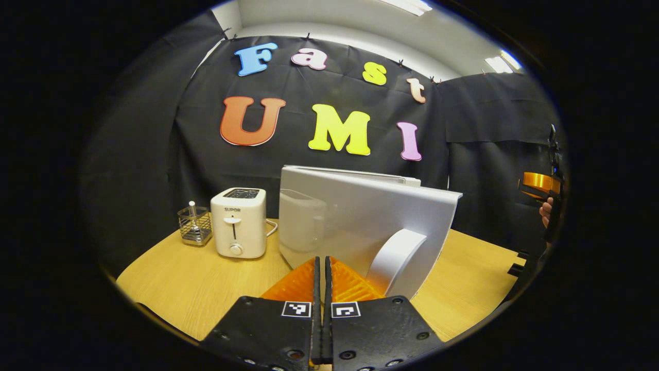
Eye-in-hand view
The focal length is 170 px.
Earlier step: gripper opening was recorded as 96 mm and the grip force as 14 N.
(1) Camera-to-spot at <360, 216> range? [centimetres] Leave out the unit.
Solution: 15.3
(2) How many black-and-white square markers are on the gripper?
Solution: Two
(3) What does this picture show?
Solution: A fisheye view past a black and orange gripper shows a wooden table with a white toaster, a wire basket and a large silver appliance, in front of a black curtain with colourful letters.
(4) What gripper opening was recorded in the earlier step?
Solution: 96 mm
